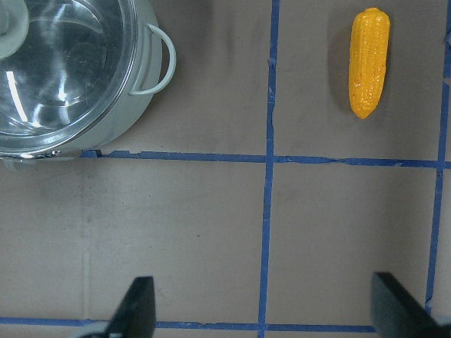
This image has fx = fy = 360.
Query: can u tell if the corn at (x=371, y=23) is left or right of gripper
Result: The answer is right.
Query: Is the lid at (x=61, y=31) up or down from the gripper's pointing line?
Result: In the end effector's frame, pointing straight at the lid at (x=61, y=31) requires the gripper to move up.
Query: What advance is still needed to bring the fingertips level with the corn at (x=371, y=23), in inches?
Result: Roughly 11.5 inches ahead of the tips.
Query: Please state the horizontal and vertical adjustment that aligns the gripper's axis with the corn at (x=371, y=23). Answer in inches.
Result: Go 6.1 inches to the right and 7.6 inches up.
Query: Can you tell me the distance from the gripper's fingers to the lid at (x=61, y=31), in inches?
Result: Distance is 14.2 inches.
